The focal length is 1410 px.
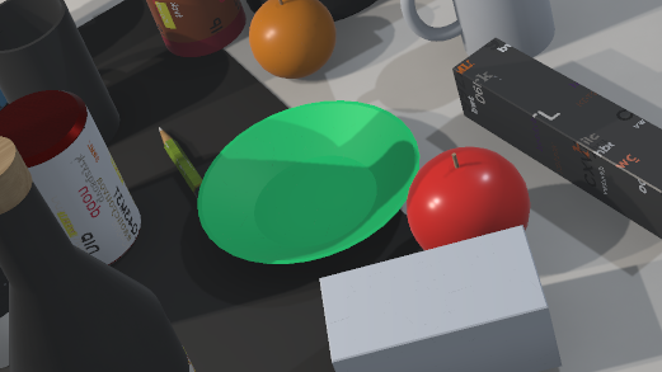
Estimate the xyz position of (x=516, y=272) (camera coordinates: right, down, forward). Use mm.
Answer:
(103, 48, 784)

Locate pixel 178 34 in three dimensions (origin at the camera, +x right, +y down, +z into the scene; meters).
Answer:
(-0.118, -0.117, 1.086)

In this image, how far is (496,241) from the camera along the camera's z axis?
0.805 metres

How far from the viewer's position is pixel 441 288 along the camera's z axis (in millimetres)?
790

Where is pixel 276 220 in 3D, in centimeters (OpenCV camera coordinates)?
(-3.6, 2.3, 93.6)

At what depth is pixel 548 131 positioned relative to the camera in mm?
883

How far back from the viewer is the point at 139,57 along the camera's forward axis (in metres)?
1.118

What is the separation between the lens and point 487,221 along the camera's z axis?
82.1cm

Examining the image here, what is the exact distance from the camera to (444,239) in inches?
32.65

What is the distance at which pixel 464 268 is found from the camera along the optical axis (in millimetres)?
796

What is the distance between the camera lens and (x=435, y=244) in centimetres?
83.5

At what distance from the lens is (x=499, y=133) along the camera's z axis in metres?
0.942
